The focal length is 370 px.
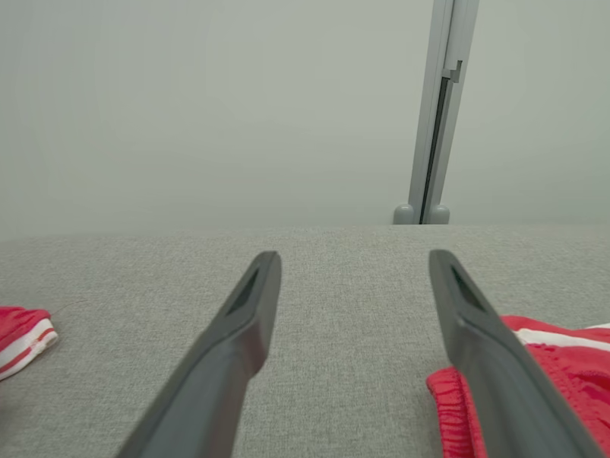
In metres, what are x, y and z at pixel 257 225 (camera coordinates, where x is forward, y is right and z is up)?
(0.750, -0.090, 0.007)

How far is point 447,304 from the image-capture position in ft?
0.276

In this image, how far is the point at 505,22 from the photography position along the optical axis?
55.0 cm

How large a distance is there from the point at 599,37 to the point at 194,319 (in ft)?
2.396

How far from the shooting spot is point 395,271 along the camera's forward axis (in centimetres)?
31.0

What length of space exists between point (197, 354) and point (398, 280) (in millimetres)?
246

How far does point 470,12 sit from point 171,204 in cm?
60.9

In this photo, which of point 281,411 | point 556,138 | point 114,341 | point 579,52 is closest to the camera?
point 281,411

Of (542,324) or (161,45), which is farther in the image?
(161,45)

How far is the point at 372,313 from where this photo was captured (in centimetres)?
26.1

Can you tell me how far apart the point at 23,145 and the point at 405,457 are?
0.771 metres

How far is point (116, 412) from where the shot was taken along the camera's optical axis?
0.209 metres

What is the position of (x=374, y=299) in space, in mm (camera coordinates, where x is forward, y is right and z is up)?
(277, 52, -53)

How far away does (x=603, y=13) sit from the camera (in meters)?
0.526

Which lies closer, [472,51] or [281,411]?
[281,411]

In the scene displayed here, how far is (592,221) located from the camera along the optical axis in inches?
27.98

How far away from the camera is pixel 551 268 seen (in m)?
0.302

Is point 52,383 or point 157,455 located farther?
point 52,383

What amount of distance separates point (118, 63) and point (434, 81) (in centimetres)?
50.0

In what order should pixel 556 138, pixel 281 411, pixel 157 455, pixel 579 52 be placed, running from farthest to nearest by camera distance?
pixel 556 138 → pixel 579 52 → pixel 281 411 → pixel 157 455

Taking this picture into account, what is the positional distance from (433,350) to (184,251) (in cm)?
24.3

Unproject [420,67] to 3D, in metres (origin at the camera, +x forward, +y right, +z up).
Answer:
(0.594, 0.189, 0.266)

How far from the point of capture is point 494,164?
2.190ft
